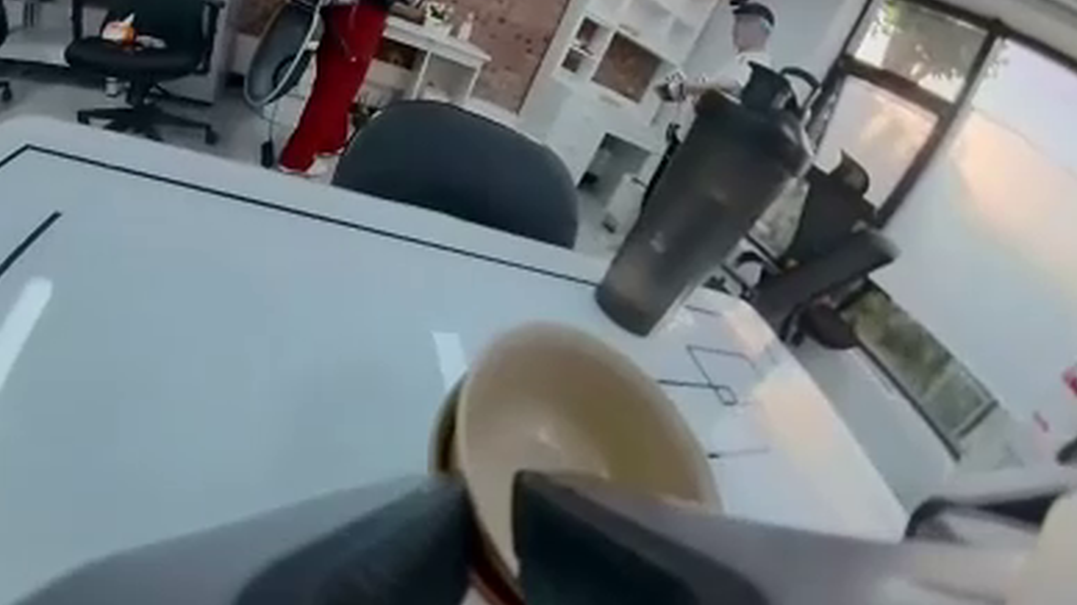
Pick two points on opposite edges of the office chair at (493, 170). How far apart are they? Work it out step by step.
True size: about 41.0 cm
Endpoints: (354, 134), (576, 193)
Apparent size = sqrt((576 - 354)^2 + (193 - 134)^2) = 230 px
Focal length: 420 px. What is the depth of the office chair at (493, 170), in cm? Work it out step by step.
Distance from the camera = focal length * true size / apparent size = 420 * 41.0 / 230 = 74.9 cm
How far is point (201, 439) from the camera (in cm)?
14.2
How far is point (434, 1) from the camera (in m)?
2.596
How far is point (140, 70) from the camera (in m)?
1.278
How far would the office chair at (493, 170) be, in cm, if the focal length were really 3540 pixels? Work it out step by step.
Distance from the camera = focal length * true size / apparent size = 3540 * 41.0 / 230 = 631.0 cm
